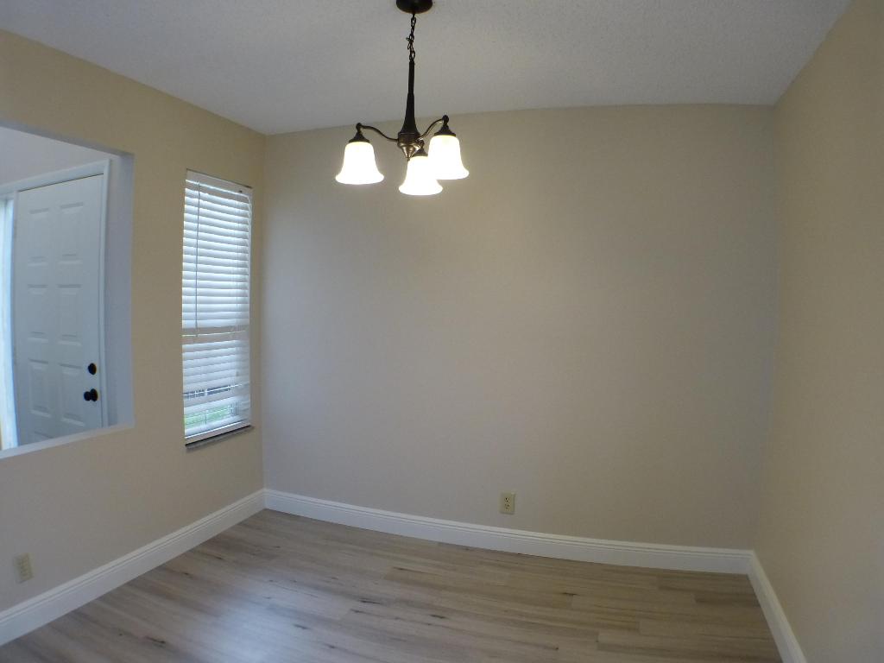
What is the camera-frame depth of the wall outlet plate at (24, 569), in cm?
250.0
